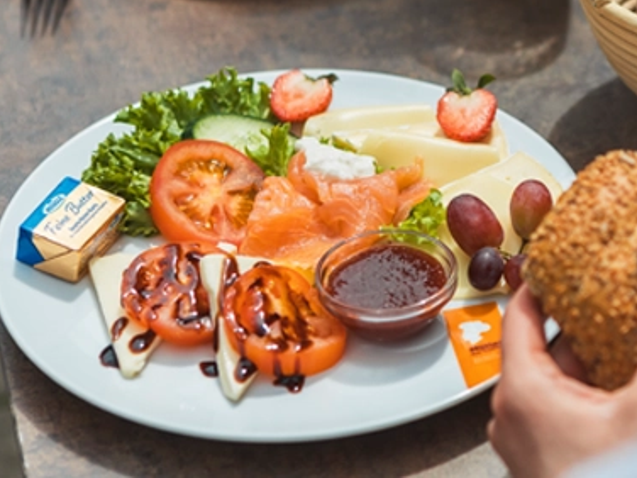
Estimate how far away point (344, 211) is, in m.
0.991
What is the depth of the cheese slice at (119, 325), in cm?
93.8
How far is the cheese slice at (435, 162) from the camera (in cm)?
103.1
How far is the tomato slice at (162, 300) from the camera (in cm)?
93.7
